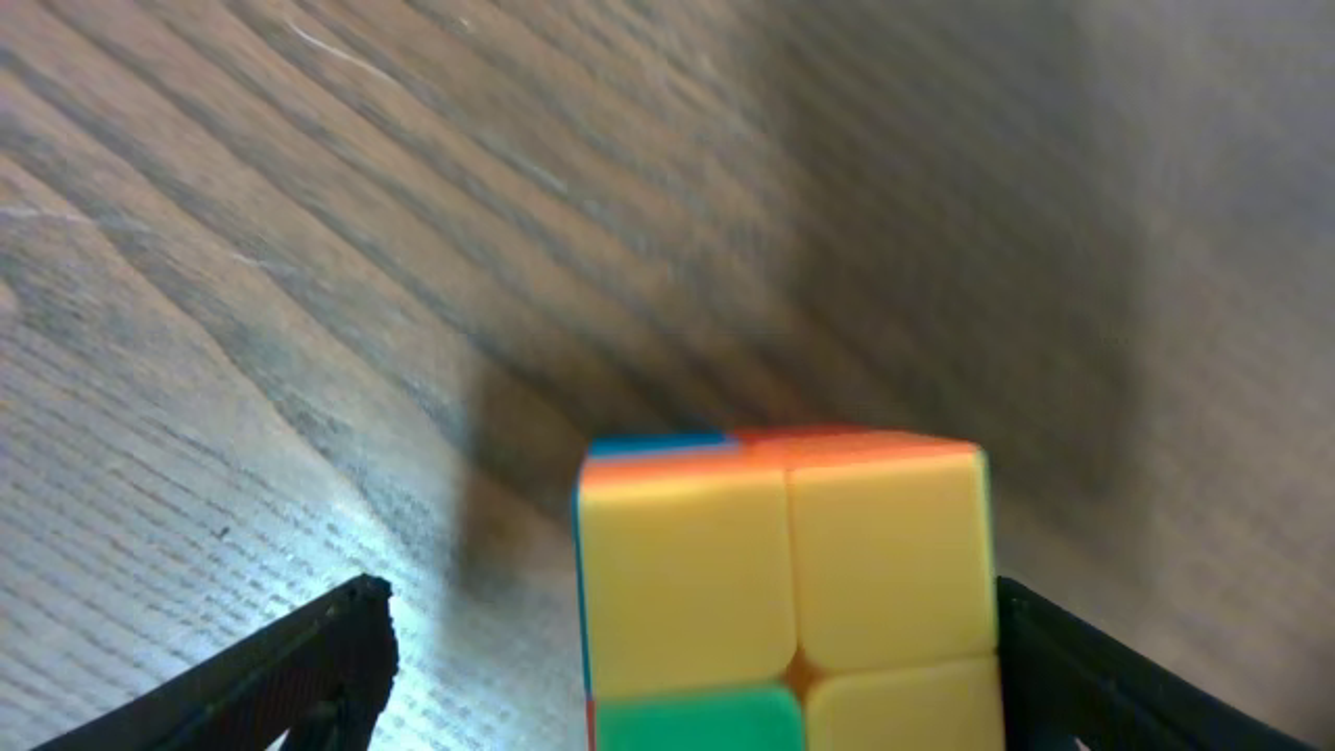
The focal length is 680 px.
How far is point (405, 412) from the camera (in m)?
0.122
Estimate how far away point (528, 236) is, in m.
0.124
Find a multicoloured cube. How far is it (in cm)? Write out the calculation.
Position in the image: (785, 549)
Edge pixels: (580, 589), (991, 589)
Size in pixels = 991 − 580 = 411 px
Actual size ≈ 4.9 cm
Distance = focal length × actual size / size in pixels = 680 × 4.9 / 411 = 8.1 cm
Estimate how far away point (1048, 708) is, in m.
0.079
